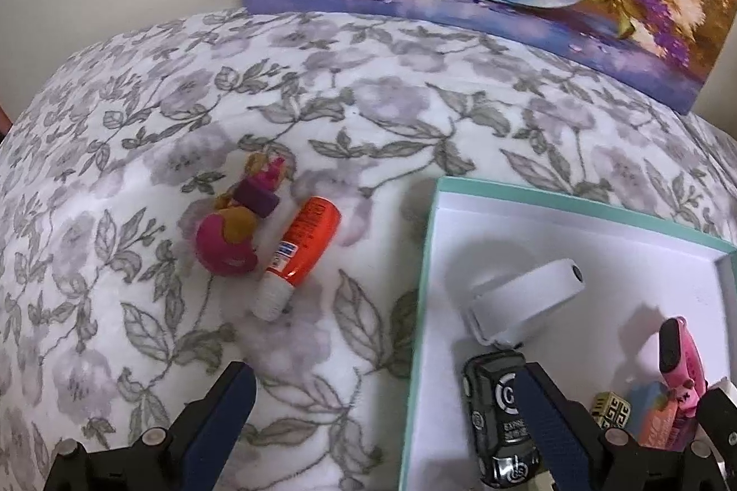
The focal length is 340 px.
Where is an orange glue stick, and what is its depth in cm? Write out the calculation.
Position in the image: (305, 240)
Edge pixels: (256, 316), (330, 201)
Size in the image = √((330 − 256)² + (316 − 201)²) = 137 px
True size ≈ 7.7 cm
Distance from the camera = focal length × true size / size in the image = 340 × 7.7 / 137 = 19.1 cm
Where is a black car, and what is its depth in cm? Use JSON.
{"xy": [509, 458], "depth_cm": 13.8}
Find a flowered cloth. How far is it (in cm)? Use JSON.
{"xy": [116, 202], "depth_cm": 21.7}
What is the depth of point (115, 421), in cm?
15.7
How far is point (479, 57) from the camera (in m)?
0.280
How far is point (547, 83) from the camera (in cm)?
27.0
